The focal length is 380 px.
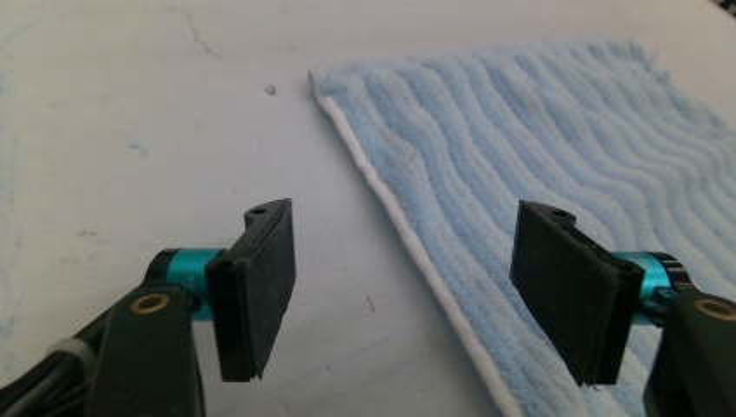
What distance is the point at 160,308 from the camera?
62mm

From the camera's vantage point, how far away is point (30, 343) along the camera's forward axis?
0.09 m

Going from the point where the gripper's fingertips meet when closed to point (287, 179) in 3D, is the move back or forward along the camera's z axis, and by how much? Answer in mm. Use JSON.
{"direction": "forward", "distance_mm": 26}

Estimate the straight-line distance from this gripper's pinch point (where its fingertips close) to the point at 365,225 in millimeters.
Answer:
25

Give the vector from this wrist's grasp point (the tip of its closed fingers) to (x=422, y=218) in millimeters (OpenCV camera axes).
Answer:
(11, -4, 31)

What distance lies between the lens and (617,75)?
0.26m

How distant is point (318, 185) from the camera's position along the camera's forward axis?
141 millimetres

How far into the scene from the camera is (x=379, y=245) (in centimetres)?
13.3

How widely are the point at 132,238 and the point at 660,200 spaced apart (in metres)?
0.23

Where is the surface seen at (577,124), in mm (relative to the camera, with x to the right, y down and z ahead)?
(116, -47, 208)

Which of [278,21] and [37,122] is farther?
[278,21]

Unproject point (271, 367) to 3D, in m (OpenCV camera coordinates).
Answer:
(-0.026, 0.043, 0.103)

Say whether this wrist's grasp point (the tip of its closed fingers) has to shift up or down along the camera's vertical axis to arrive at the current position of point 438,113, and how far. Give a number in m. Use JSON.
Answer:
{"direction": "up", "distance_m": 0.053}

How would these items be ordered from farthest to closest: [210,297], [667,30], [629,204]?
[667,30] → [629,204] → [210,297]

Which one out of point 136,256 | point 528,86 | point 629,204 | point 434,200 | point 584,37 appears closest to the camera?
point 136,256

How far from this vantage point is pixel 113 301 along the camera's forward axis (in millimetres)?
102

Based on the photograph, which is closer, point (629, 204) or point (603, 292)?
point (603, 292)

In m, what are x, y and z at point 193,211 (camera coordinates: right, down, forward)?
(-0.057, 0.001, 0.123)

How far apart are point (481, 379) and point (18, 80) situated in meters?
0.19

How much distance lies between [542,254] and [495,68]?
0.17 meters

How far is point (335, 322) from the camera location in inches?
4.49

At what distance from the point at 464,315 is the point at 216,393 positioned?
78mm

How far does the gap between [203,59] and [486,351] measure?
0.534 feet

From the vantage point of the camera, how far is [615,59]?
26.8 centimetres

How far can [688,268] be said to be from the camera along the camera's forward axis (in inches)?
6.48

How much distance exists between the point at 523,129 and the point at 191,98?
0.16 metres

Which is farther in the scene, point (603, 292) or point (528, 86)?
point (528, 86)
